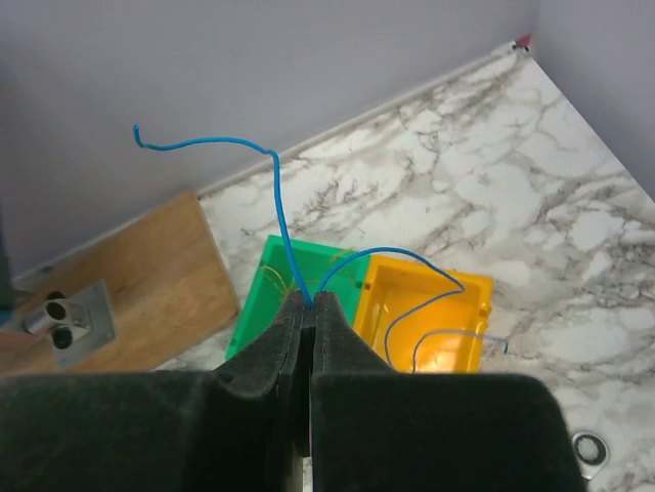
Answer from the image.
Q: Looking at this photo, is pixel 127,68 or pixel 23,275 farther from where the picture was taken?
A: Pixel 23,275
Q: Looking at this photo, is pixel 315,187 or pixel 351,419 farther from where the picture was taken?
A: Pixel 315,187
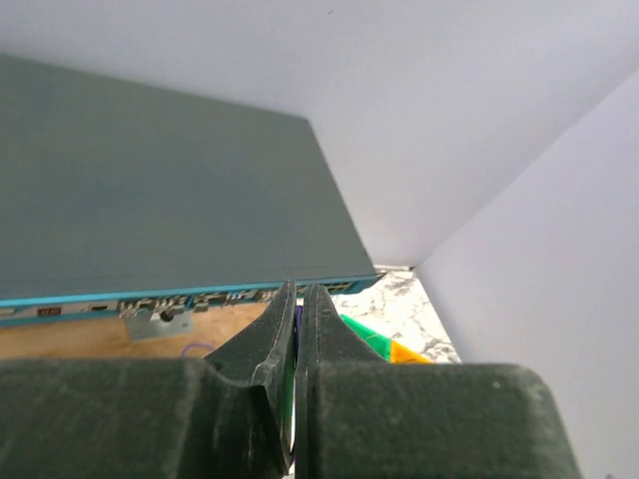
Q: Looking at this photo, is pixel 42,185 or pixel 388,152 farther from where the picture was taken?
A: Pixel 388,152
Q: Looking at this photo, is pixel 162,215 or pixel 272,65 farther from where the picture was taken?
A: Pixel 272,65
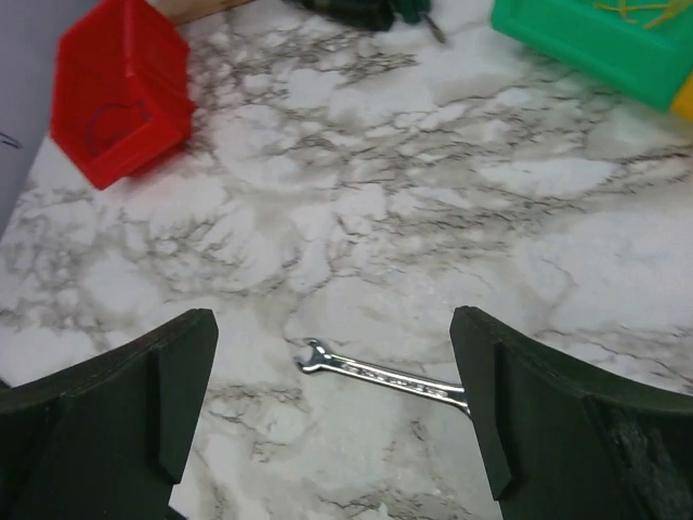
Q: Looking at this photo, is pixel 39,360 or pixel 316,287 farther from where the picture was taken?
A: Pixel 39,360
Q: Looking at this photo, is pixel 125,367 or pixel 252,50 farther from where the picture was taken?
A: Pixel 252,50
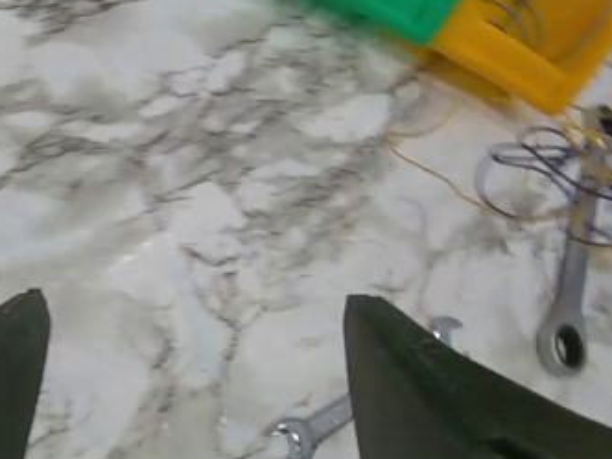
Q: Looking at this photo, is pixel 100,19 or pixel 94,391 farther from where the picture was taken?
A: Pixel 100,19
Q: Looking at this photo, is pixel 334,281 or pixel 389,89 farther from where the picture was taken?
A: Pixel 389,89
